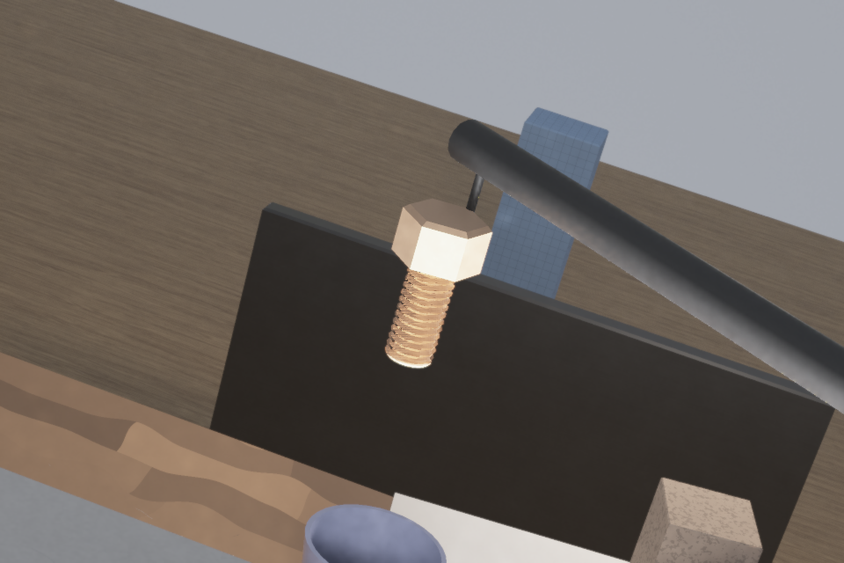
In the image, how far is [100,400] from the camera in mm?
1112

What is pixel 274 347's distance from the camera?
7.861ft

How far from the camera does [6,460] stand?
3.315 ft

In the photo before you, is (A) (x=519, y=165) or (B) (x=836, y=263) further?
(B) (x=836, y=263)

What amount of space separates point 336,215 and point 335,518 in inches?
133.75

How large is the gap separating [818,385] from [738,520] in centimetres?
77.0

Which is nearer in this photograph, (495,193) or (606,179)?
(495,193)

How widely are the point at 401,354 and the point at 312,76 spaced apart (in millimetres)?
5157

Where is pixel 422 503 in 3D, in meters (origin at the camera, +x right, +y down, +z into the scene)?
(0.000, 0.155, 1.098)

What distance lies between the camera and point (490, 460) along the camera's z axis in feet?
7.768

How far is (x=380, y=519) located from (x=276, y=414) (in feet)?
5.011

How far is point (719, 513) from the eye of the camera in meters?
1.042

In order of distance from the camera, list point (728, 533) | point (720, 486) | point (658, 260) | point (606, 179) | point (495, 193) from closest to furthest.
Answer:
point (658, 260)
point (728, 533)
point (720, 486)
point (495, 193)
point (606, 179)

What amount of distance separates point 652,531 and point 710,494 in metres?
0.049

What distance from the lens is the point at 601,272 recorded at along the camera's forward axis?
4.432 m

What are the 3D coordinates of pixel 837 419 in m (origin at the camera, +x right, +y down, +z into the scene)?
(1.036, 0.343, 3.910)

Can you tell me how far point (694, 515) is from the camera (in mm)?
1031

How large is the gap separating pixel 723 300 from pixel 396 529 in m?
0.629

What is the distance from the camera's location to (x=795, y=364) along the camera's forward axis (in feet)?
0.976

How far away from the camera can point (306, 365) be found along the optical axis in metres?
2.392

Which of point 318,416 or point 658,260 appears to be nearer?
point 658,260

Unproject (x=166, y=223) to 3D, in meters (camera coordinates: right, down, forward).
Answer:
(-0.639, -0.144, 3.924)

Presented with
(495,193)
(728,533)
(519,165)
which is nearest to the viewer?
(519,165)
